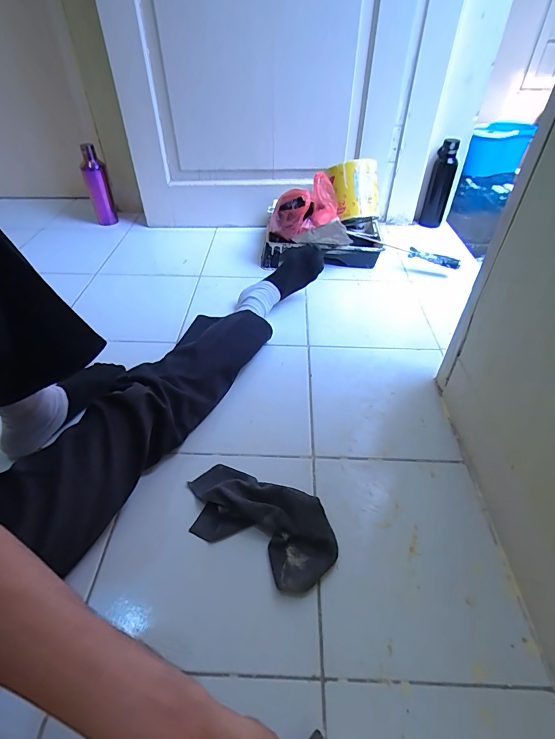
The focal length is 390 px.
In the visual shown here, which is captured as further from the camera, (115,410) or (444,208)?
(444,208)

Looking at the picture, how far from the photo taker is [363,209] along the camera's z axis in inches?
45.64

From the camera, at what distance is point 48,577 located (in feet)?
1.014

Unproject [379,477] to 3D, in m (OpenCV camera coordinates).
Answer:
(0.167, 0.177, 0.631)

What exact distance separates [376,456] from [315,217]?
0.692 meters

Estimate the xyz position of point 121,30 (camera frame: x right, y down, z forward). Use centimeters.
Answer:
(-40.4, -87.6, 99.4)

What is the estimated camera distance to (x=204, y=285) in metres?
1.085

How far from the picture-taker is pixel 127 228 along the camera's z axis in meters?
1.304

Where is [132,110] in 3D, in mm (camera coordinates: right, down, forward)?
(-417, -744, 1108)

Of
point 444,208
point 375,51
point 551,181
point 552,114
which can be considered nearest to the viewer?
point 552,114

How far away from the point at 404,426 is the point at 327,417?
14.3 centimetres

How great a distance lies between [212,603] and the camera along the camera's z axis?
49.7 centimetres

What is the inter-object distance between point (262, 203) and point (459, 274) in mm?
649

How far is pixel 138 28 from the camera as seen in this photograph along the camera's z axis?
3.306ft

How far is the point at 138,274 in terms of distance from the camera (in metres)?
1.102

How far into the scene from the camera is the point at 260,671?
445 millimetres

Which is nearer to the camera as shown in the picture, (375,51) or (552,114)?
(552,114)

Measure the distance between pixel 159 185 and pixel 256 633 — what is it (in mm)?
1245

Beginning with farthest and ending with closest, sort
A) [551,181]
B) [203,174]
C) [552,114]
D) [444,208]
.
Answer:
[444,208], [203,174], [551,181], [552,114]

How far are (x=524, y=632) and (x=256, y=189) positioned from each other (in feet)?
4.118

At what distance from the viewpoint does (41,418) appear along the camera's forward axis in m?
0.611

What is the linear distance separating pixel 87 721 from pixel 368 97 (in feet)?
4.824

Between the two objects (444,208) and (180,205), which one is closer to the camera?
(180,205)
